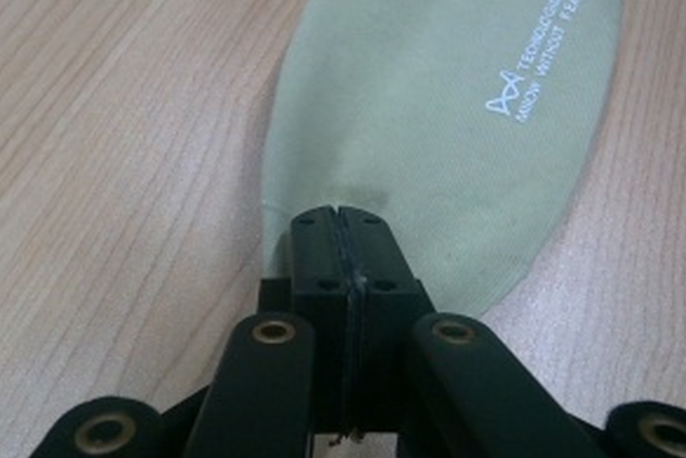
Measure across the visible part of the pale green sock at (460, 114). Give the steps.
Real size: about 6.7 cm
Endpoints: (281, 79), (590, 141)
Size in pixels = sqrt((590 - 281)^2 + (141 - 79)^2) = 315 px
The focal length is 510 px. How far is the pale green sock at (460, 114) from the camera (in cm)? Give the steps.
Distance = focal length * real size / size in pixels = 510 * 6.7 / 315 = 10.8 cm
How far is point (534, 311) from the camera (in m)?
0.106
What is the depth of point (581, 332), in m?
0.105
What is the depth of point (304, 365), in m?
0.063
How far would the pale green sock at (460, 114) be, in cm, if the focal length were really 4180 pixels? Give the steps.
Distance = focal length * real size / size in pixels = 4180 * 6.7 / 315 = 88.9 cm
